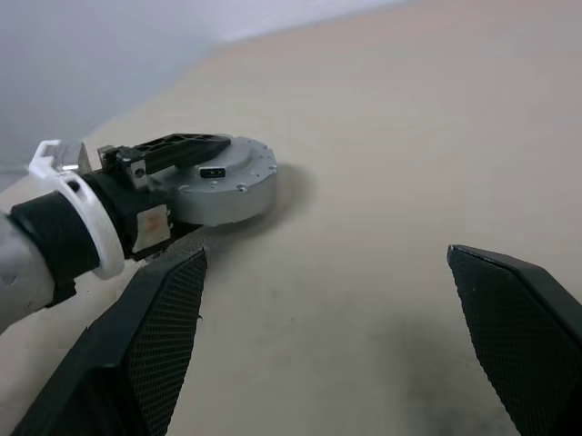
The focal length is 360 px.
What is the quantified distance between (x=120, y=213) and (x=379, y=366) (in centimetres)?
14.7

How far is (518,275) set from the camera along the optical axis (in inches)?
2.87

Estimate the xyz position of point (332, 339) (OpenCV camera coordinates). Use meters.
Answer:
(0.021, 0.057, 0.170)

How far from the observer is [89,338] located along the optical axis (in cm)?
6.0

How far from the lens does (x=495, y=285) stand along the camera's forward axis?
0.260 ft

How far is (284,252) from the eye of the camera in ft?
0.760

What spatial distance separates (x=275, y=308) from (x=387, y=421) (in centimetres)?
8.4

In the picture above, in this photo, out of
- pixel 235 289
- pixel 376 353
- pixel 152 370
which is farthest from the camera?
pixel 235 289

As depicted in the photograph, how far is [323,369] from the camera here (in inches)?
6.30

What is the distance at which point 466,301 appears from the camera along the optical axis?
0.093 meters

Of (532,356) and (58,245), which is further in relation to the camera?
(58,245)

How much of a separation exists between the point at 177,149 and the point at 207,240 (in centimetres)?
7.8

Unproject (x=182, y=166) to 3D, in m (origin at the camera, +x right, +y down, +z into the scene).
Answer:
(-0.065, -0.033, 0.218)

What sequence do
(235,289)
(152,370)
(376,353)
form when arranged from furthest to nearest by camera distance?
(235,289) → (376,353) → (152,370)

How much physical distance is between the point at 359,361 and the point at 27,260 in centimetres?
16.3

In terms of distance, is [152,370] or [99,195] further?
[99,195]

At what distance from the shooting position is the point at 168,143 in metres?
0.214

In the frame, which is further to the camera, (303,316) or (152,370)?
(303,316)

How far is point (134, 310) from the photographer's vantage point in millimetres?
66

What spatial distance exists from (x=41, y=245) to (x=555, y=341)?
0.665 ft

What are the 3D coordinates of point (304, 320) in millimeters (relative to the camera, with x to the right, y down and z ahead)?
(8, 52, 186)

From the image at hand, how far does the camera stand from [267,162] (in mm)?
247

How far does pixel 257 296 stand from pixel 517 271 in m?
0.155
